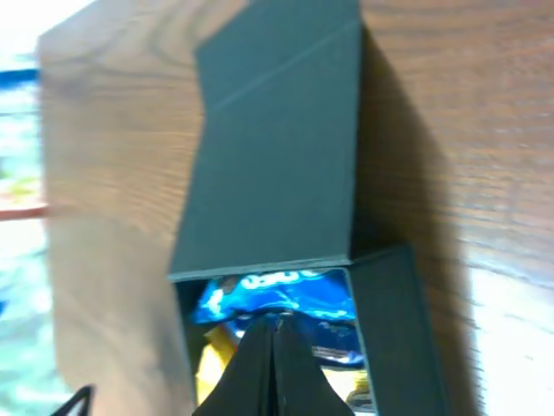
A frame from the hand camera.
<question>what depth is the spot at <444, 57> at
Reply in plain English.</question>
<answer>Looking through the camera, the spot at <444, 57> is about 238 millimeters away.</answer>
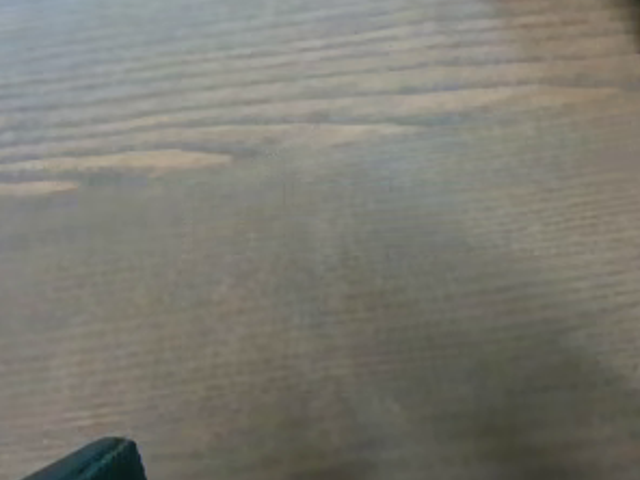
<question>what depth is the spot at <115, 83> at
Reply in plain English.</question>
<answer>Looking through the camera, the spot at <115, 83> is about 342 millimeters away.</answer>
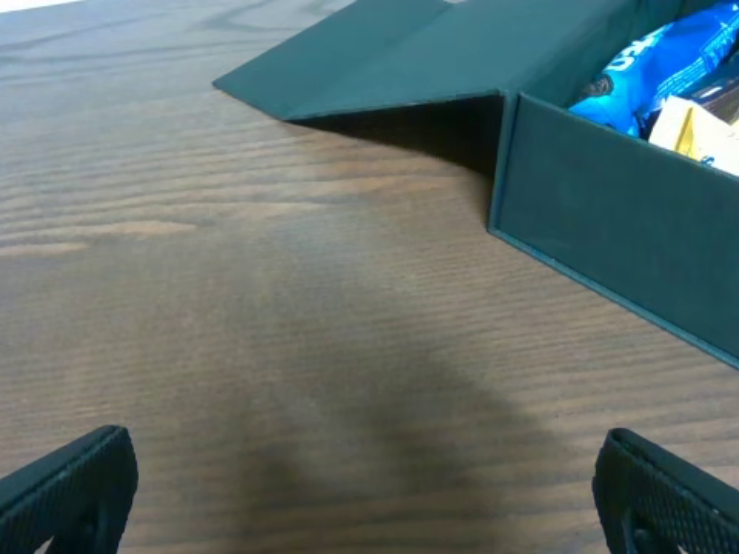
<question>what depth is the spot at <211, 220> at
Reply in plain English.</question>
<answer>Looking through the camera, the spot at <211, 220> is about 284 millimeters away.</answer>
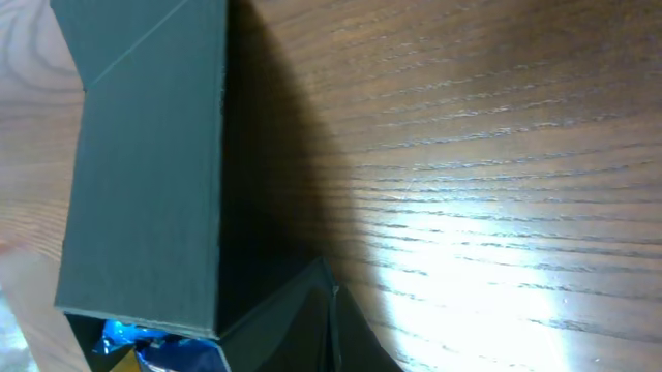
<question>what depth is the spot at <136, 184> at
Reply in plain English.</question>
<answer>Looking through the camera, the spot at <136, 184> is about 192 millimeters away.</answer>
